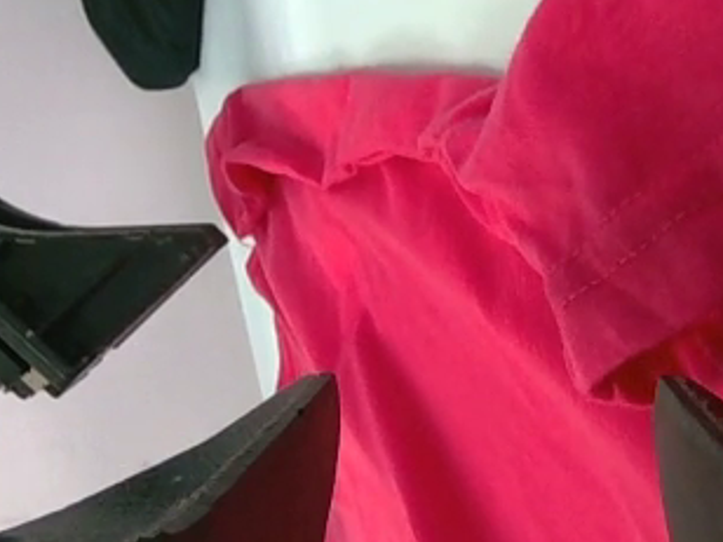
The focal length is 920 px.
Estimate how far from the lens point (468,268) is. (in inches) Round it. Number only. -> 10
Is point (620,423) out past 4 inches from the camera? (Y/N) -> Y
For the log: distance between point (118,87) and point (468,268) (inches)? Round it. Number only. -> 24
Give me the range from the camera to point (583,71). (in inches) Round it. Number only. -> 6
